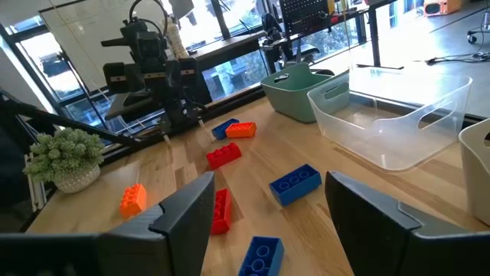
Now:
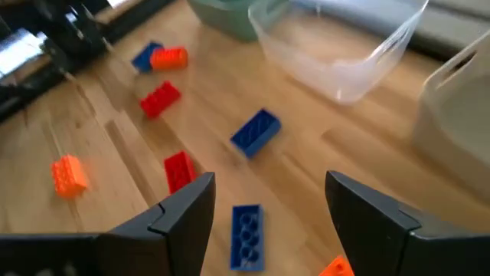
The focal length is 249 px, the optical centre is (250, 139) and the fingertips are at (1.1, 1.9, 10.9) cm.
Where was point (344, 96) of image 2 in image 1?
[390, 162]
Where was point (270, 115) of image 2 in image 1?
[312, 168]
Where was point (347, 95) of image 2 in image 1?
[393, 162]
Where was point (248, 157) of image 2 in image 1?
[283, 205]
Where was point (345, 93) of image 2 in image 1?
[391, 160]
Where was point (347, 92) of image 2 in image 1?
[393, 159]
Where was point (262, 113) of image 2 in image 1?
[304, 167]
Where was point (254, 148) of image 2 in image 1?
[290, 196]
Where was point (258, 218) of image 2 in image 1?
[275, 252]
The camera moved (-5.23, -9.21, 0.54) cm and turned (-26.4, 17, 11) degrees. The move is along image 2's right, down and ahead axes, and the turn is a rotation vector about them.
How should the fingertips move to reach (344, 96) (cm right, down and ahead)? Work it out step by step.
Match in image 1: (390, 162)
Lens distortion: small
Without the rotation = (390, 162) rotated by (26.4, -17, -11) degrees = (302, 26)
Shift in y = 26 - 96 = -70 px
Pixels from centre = 26 - 139 = -113 px
Depth = (focal length × move down - pixels from centre × move ahead) / shift = (249 × (-9.21) - (-113) × 0.54) / (-70) = (-2293.29 - (-61.02)) / (-70) = -2232.27 / (-70) = 31.9 cm
Right of the camera ≈ 12.2 cm
Down from the camera ≈ -5.5 cm
Offset = (right, down, depth) - fingertips = (12.2, -5.5, 31.9) - (1.1, 1.9, 10.9) = (11.1, -7.4, 21.0) cm
Between the fingers? no
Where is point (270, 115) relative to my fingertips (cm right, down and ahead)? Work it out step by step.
Match in image 1: (312, 168)
Lens distortion: small
Without the rotation = (312, 168) rotated by (26.4, -17, -11) degrees = (230, 45)
Shift in y = 45 - 115 = -70 px
Pixels from centre = 45 - 139 = -94 px
Depth = (focal length × move down - pixels from centre × move ahead) / shift = (249 × (-9.21) - (-94) × 0.54) / (-70) = (-2293.29 - (-50.76)) / (-70) = -2242.53 / (-70) = 32.0 cm
Right of the camera = (x - centre x) × depth / focal length = (270 - 250) × 32.0 / 249 = 2.6 cm
Down from the camera = (y - centre y) × depth / focal length = (115 - 139) × 32.0 / 249 = -3.1 cm
Offset = (right, down, depth) - fingertips = (2.6, -3.1, 32.0) - (1.1, 1.9, 10.9) = (1.5, -5.0, 21.1) cm
Between the fingers? no
